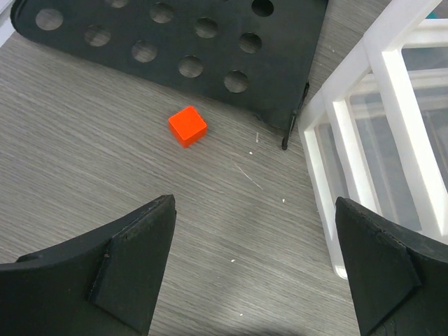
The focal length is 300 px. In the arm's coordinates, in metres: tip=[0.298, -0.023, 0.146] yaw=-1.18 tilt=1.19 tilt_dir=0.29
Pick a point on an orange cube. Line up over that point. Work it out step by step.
Orange cube: pixel (188, 126)
Where the gripper would land: (220, 232)
Gap right in the image ≈ -0.035 m
Gap up in the image ≈ 0.088 m
Image right, in the arm's axes = (cos(yaw), sin(yaw)) = (cos(-1.18), sin(-1.18)) = (0.381, -0.925)
Image up, in the arm's axes = (-sin(yaw), cos(yaw)) = (0.925, 0.381)
Move = gap right × image right + gap up × image up = -0.035 × (0.381, -0.925) + 0.088 × (0.925, 0.381) = (0.068, 0.066) m
New position = tip + move = (0.298, -0.023) + (0.068, 0.066) = (0.366, 0.043) m
Distance to move = √(0.068² + 0.066²) = 0.095 m
Lined up before moving (within 0.02 m)? 0.095 ≥ 0.02, so no
